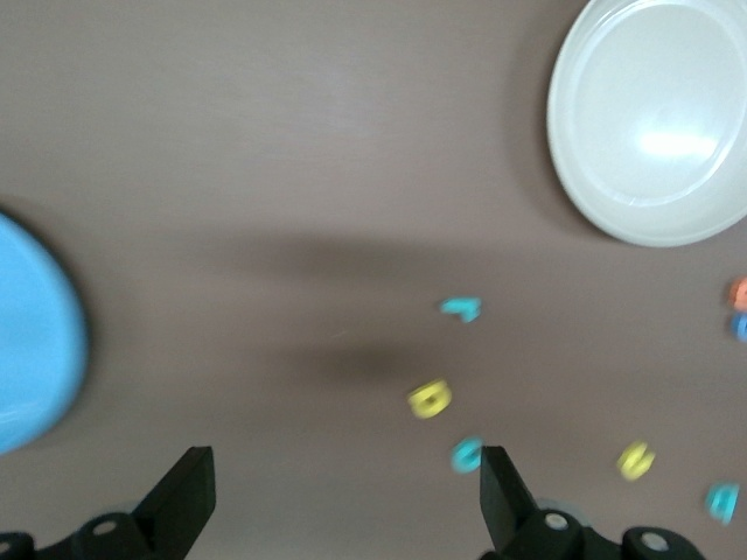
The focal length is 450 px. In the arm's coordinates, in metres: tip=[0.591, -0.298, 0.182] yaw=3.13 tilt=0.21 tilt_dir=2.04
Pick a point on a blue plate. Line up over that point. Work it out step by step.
Blue plate: pixel (42, 317)
Spot straight below the gripper: (338, 300)
Offset right in the picture ≈ -0.209 m
Offset up in the picture ≈ 0.001 m
Picture right, in the arm's axes = (cos(yaw), sin(yaw)) = (cos(3.13), sin(3.13)) = (-1.000, 0.012)
Picture up, in the arm's axes = (-sin(yaw), cos(yaw)) = (-0.012, -1.000)
Move = offset right * picture right + offset up * picture up = -0.209 * (-1.000, 0.012) + 0.001 * (-0.012, -1.000) = (0.209, -0.004) m
Goal = tip + move = (0.591, -0.298) + (0.209, -0.004) = (0.800, -0.302) m
Length of the move = sqrt(0.209^2 + (-0.004)^2) = 0.209 m
Lined up to begin with (within 0.02 m)? 0.209 >= 0.02, so no
